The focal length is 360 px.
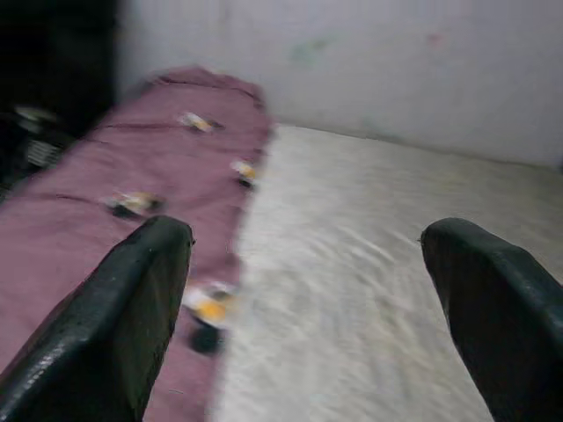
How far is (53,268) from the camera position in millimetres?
569

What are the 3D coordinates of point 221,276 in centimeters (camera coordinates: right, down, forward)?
(-10.3, 12.1, 61.8)

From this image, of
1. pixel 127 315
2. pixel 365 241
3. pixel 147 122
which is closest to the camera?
pixel 127 315

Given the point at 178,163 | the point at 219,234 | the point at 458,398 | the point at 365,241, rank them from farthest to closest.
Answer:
the point at 178,163 → the point at 365,241 → the point at 219,234 → the point at 458,398

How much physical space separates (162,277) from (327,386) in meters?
0.492

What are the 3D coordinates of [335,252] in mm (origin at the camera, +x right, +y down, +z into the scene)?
(116, 99, 762)

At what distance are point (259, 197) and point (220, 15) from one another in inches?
30.01

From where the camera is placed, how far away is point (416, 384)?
523 mm

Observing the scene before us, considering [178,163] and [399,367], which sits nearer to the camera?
[399,367]

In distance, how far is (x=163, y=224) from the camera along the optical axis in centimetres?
8.7

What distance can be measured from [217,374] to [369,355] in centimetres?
23.4

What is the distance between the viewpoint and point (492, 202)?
1.099 metres

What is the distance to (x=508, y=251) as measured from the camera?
0.240ft

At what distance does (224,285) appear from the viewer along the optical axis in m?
0.604

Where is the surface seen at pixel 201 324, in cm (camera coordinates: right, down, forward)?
(-11.8, 17.5, 52.7)

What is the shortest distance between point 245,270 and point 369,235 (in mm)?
321

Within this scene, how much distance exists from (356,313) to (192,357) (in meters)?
0.290

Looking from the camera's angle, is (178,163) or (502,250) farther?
(178,163)

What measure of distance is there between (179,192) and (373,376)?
0.549 m

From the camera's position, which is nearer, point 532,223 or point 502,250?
point 502,250

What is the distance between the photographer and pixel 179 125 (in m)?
1.112

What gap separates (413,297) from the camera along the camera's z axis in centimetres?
68.0

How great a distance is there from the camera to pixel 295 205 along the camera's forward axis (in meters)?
0.901
